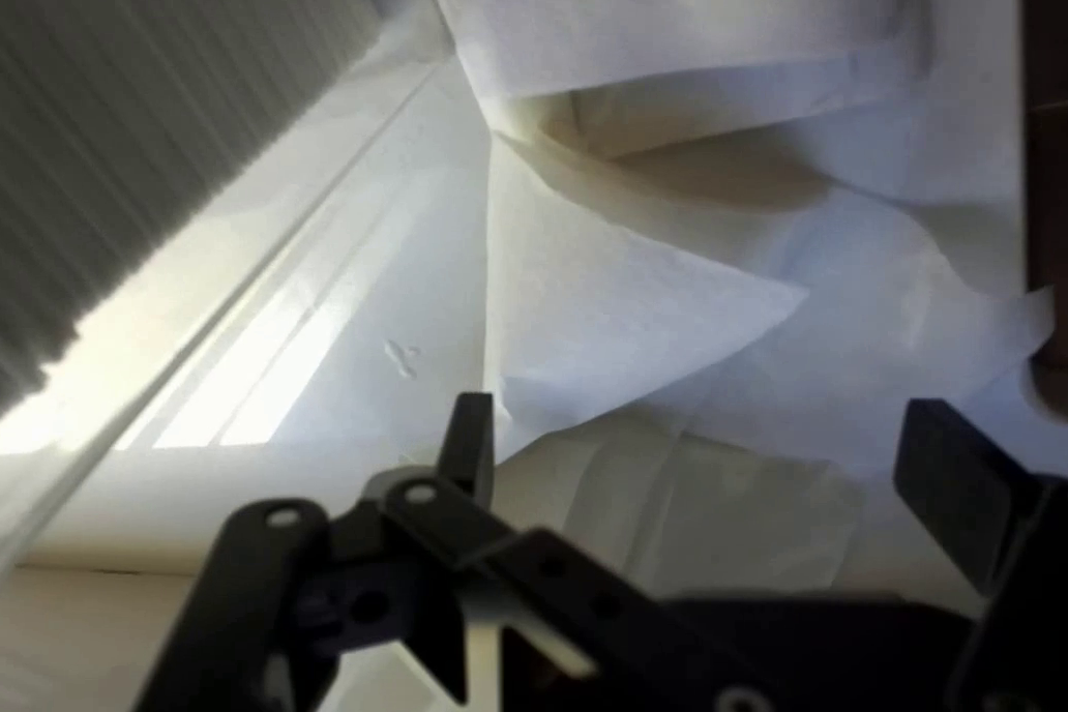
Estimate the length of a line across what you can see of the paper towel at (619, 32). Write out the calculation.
Actual span ~ 8.5 cm
Endpoints: (452, 32), (893, 32)
Span in the image = 893 - 452 = 441 px
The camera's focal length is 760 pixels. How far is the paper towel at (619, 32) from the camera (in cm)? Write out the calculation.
Depth = focal length * actual span / span in the image = 760 * 8.5 / 441 = 14.6 cm
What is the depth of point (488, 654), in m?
0.098
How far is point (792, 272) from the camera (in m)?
0.178
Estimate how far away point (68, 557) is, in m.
0.481
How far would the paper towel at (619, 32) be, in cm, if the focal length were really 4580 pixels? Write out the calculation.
Depth = focal length * actual span / span in the image = 4580 * 8.5 / 441 = 88.3 cm
